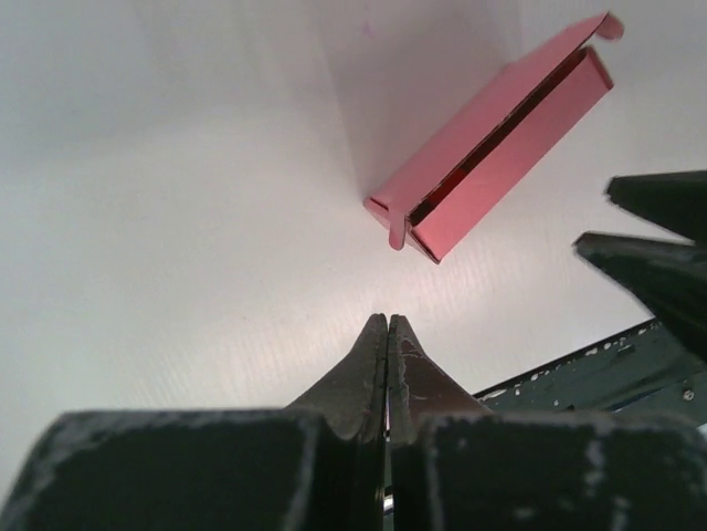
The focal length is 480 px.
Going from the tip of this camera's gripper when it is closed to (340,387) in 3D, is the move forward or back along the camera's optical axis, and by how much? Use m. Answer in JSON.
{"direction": "back", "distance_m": 0.061}

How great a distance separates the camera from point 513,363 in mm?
348

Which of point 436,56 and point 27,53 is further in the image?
point 436,56

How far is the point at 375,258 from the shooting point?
0.308 meters

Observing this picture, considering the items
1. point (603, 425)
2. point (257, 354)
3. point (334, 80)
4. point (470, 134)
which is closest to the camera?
point (603, 425)

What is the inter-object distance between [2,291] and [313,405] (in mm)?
266

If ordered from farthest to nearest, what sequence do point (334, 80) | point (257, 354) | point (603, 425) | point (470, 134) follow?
point (257, 354) → point (334, 80) → point (470, 134) → point (603, 425)

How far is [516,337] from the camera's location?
0.343m

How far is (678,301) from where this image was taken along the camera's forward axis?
0.158 m

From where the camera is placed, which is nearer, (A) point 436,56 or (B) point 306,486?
(B) point 306,486

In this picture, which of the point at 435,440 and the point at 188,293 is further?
the point at 188,293

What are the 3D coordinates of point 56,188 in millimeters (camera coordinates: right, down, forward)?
(-156, -41, 264)

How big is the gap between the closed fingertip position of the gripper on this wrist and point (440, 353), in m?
0.197

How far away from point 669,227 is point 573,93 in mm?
83

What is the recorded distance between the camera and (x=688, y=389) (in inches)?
15.16

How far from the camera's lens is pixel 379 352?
0.108 metres

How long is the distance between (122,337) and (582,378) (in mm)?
329

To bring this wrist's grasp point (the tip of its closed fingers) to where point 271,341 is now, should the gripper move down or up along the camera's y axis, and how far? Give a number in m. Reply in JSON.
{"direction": "down", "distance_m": 0.030}

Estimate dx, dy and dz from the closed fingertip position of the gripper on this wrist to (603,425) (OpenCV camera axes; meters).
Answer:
(0.006, -0.007, -0.117)

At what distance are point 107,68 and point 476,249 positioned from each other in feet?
0.783

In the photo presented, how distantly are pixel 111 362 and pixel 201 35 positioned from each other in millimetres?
192

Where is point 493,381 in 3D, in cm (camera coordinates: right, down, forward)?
(10.5, 8.7, 34.8)

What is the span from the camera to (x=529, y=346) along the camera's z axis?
34.7 centimetres

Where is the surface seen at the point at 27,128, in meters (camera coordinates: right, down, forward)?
(-0.165, -0.069, 0.255)

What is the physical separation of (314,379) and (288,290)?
65mm

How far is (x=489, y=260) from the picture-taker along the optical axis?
324 millimetres

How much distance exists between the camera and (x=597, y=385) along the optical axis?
14.40 inches
